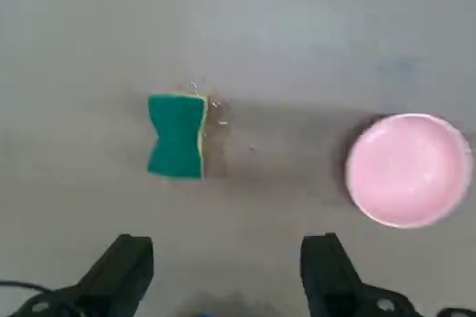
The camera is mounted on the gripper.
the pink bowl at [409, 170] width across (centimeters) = 14
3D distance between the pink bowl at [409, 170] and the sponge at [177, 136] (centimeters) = 29
